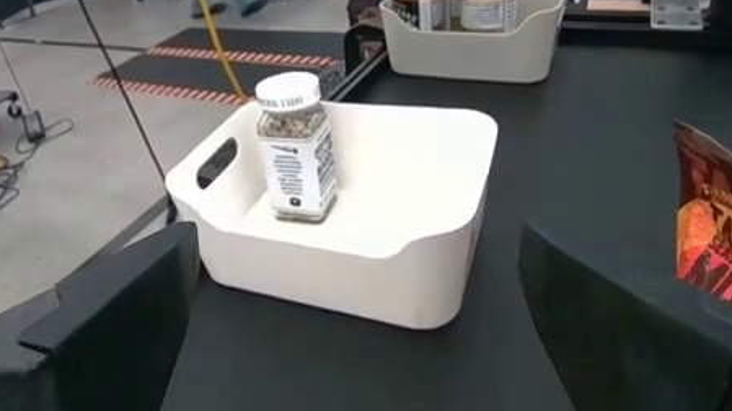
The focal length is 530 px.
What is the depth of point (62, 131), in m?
2.677
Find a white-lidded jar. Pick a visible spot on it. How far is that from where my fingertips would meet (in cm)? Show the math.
Where the fingertips would meet: at (359, 254), depth ≈ 11.0 cm
White-lidded jar: at (294, 129), depth ≈ 37.6 cm
Ahead = object depth - fingertip depth = 37.6 - 11.0 = 26.6 cm
Right of the fingertips ≈ -2.2 cm
Down from the fingertips ≈ -4.2 cm
Total distance = √(ahead² + right² + down²) = √(26.6² + (-2.2)² + (-4.2)²) = 27.0 cm
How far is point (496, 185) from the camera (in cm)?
42.7
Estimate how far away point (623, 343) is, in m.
0.076
